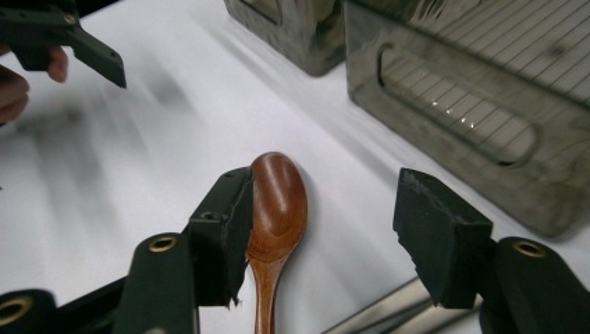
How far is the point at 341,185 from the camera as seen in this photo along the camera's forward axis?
18.5cm

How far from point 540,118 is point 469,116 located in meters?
0.086

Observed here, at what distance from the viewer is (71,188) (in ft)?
0.748

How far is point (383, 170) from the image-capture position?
18.5 centimetres

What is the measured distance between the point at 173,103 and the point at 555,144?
253 mm

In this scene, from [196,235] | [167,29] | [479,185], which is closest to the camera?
[196,235]

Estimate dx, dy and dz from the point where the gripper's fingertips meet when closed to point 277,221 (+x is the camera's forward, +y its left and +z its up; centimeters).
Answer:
(5.0, 1.8, -2.3)

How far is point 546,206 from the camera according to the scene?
0.437 feet

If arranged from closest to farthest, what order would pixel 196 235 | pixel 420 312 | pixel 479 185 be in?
pixel 196 235 < pixel 420 312 < pixel 479 185

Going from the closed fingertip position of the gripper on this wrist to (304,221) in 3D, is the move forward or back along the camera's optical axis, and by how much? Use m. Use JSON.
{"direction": "forward", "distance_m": 0.052}

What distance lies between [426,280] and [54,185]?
0.882 ft

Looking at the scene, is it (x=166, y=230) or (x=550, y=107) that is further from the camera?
(x=166, y=230)

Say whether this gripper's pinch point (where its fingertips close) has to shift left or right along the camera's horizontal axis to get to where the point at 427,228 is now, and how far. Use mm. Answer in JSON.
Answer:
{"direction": "right", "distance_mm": 27}

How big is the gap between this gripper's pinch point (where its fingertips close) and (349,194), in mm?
73

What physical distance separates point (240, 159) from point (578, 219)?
18.1 cm

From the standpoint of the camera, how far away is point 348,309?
146 millimetres

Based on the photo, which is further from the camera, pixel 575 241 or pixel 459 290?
pixel 575 241

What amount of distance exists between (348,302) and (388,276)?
0.024 m

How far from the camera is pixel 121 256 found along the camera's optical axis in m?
0.187

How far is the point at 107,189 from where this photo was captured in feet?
0.723

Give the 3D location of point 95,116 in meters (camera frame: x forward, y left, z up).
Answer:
(0.271, 0.179, 0.046)

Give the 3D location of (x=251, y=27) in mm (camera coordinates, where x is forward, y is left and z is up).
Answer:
(285, 41, 132)

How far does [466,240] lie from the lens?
0.225 feet

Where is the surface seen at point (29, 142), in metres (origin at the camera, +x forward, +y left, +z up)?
(0.267, 0.235, 0.022)

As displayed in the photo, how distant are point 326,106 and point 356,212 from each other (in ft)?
0.286

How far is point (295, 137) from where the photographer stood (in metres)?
0.213

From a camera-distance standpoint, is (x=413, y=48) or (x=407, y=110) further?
(x=407, y=110)
